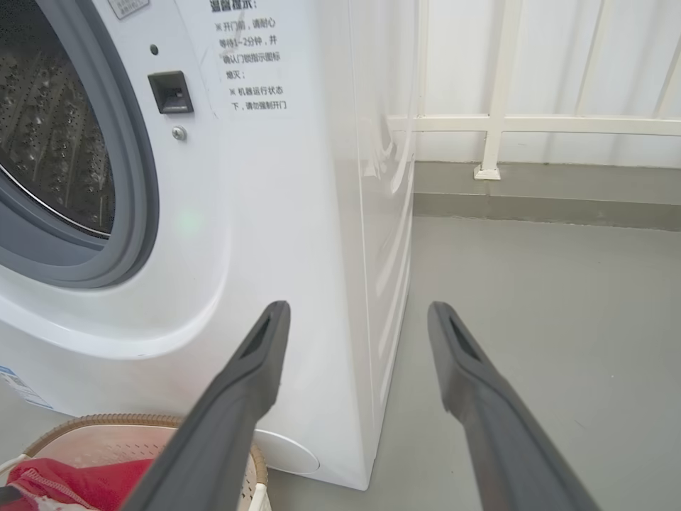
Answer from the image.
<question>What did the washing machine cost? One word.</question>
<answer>Unknown</answer>
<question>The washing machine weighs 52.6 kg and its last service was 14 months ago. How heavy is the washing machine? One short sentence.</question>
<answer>The washing machine weighs 52.6 kg.</answer>
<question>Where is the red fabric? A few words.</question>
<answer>In the basket</answer>
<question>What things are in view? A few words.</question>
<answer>Washing machine, basket, red fabric, railing, gripper fingers</answer>
<question>Can you tell how far point (249,231) is from the camera? Roughly is fine.</question>
<answer>20 cm or so.</answer>
